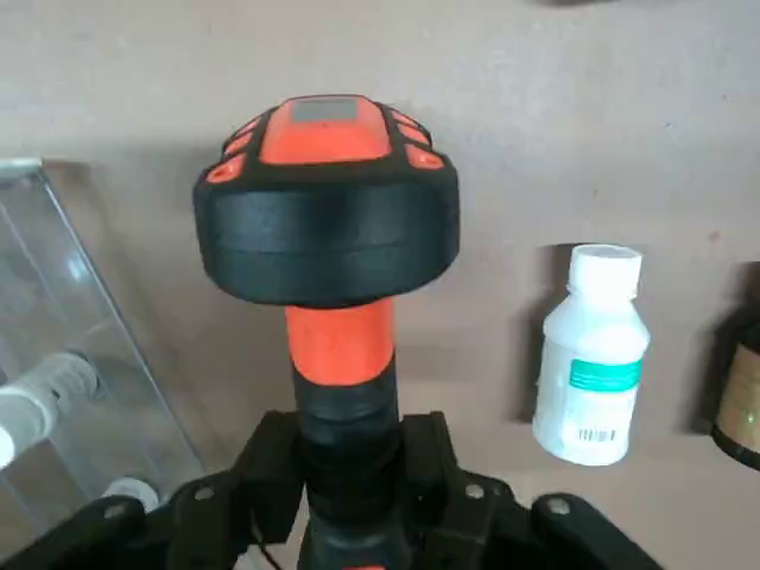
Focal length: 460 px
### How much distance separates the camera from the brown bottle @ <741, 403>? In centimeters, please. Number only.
22.6

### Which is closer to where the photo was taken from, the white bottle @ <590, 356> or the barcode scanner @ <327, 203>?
barcode scanner

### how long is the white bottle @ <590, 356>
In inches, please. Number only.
4.1

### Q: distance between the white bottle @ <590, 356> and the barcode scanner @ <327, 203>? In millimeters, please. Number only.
164

